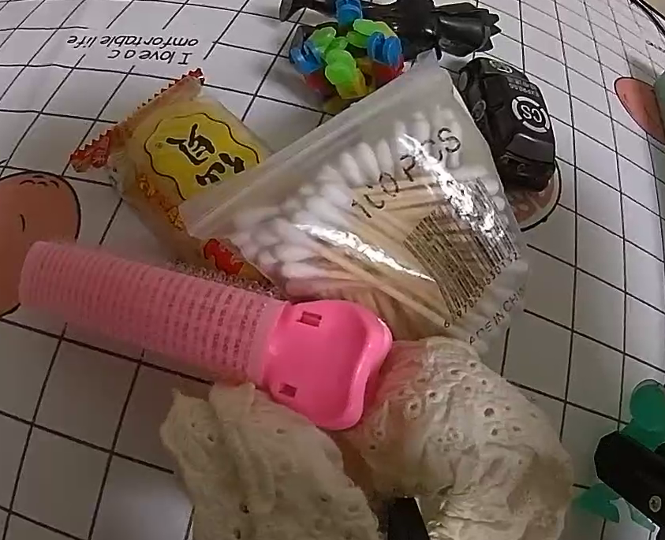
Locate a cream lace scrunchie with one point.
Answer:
[330,486]

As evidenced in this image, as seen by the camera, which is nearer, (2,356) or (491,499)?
(491,499)

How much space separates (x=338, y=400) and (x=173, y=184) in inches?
3.23

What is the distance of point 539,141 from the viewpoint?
173mm

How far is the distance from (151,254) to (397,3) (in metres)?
0.156

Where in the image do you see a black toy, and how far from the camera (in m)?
(393, 5), 0.200 m

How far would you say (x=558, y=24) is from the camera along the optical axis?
0.273 m

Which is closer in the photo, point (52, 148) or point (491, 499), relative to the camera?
point (491, 499)

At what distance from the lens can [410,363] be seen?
11.0 cm

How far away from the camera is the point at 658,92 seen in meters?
0.263

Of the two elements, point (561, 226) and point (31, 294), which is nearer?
point (31, 294)

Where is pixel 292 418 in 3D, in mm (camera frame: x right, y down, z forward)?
(-8, 30, 94)

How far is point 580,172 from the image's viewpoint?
0.211 m

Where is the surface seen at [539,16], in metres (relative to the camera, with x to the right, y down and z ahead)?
(0.133, -0.177, 0.271)

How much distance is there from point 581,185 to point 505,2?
14.9 centimetres

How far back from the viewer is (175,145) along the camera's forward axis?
0.469ft

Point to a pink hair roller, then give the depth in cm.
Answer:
[188, 313], 10.8 cm

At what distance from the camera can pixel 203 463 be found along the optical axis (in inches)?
3.36

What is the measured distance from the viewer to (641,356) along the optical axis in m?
0.175

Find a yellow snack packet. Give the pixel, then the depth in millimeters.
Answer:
(180, 155), 142 millimeters

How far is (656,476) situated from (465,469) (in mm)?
77
